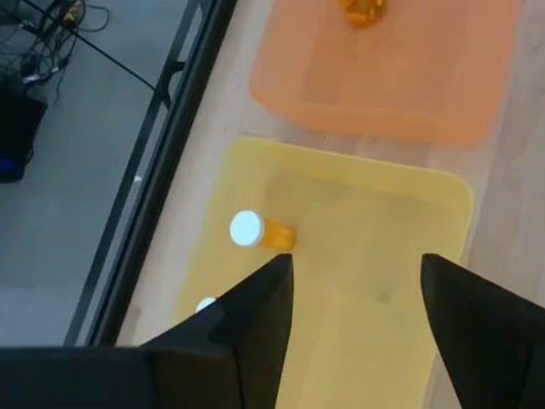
Input: Figure out whether the small bottle at (x=256, y=231) lies left or right of the hand.
Output: Left.
Input: how far ahead along the gripper direction is the small bottle at (x=256, y=231)
Output: About 14.4cm.
